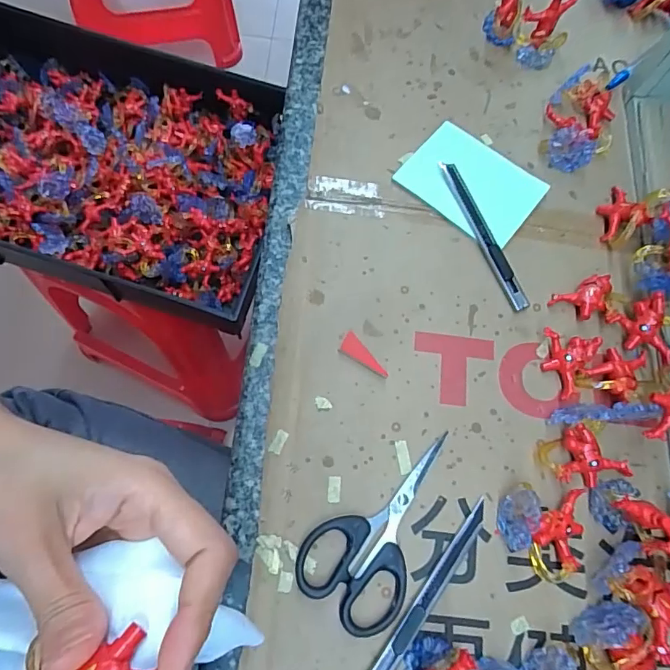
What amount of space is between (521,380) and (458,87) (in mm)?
259

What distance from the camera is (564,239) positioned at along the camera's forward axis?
1.238 ft

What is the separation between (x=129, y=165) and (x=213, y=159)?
103mm

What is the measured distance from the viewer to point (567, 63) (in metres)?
0.441

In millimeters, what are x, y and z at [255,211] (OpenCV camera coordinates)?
(-94, -146, 568)

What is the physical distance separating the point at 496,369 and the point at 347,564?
164mm

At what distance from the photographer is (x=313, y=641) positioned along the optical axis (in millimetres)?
275

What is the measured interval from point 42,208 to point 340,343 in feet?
1.485

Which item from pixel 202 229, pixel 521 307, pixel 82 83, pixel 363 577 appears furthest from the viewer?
pixel 82 83

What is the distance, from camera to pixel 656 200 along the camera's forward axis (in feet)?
1.194

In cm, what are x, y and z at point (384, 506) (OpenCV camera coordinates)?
(3.1, 10.8, 30.0)

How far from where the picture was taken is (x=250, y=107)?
2.076ft

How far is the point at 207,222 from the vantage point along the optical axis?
546 millimetres

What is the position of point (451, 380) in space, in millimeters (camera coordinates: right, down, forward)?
(81, 32, 333)

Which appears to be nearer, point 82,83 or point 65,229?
point 65,229

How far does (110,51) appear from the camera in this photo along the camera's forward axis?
2.086ft

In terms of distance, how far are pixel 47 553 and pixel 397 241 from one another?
0.285m

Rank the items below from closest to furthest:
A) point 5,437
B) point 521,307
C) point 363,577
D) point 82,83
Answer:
point 5,437 → point 363,577 → point 521,307 → point 82,83

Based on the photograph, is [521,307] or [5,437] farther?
[521,307]

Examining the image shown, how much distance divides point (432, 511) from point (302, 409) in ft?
0.345

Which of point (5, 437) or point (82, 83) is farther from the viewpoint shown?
point (82, 83)

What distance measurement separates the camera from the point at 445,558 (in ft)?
0.967

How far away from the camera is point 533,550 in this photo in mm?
302
